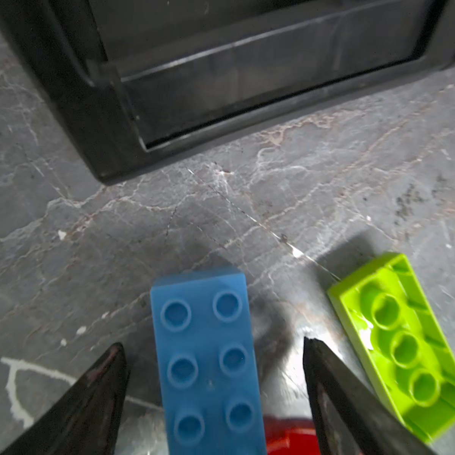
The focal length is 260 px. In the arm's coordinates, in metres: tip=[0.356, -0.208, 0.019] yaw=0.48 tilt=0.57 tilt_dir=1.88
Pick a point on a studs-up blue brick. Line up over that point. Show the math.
Studs-up blue brick: pixel (199, 302)
Going straight down, the gripper lands at: (216, 362)
Error right in the image ≈ -0.007 m
Error up in the image ≈ 0.024 m
Image right, in the arm's axes = (cos(yaw), sin(yaw)) = (cos(0.48), sin(0.48)) = (0.887, 0.462)
Image up, in the arm's axes = (-sin(yaw), cos(yaw)) = (-0.462, 0.887)
Move = error right × image right + error up × image up = -0.007 × (0.887, 0.462) + 0.024 × (-0.462, 0.887) = (-0.017, 0.018) m
New position = tip + move = (0.356, -0.208) + (-0.017, 0.018) = (0.339, -0.190) m
Distance to move = √((-0.017)² + 0.018²) = 0.025 m
Lined up already (within 0.02 m)? 0.025 ≥ 0.02, so no
